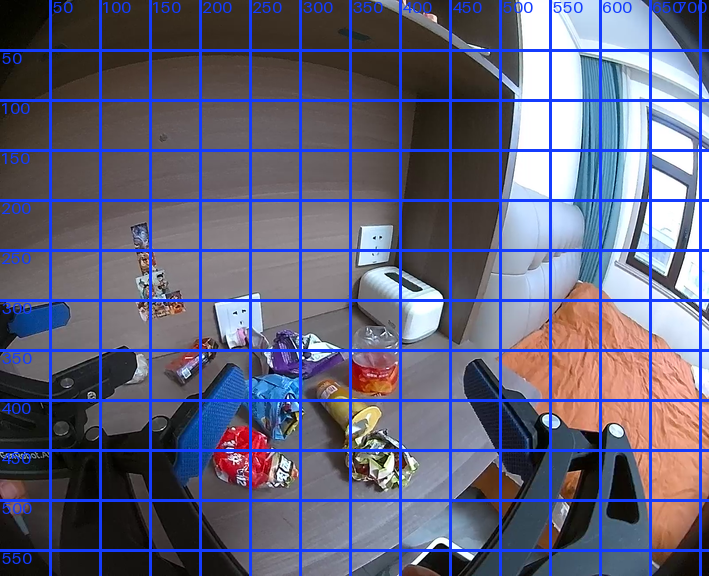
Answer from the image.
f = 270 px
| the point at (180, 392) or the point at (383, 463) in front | The point at (383, 463). |
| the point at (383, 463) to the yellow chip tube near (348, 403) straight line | 9.6 centimeters. |
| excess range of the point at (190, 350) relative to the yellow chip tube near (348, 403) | 5.4 centimeters. |
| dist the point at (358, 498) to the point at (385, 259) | 49.0 centimeters. |
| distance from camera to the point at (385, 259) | 61.9 centimeters. |
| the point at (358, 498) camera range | 25.0 centimeters. |
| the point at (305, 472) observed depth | 27.5 centimeters. |
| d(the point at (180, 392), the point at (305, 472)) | 23.8 centimeters. |
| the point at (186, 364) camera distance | 35.7 centimeters. |
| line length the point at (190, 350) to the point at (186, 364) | 3.2 centimeters. |
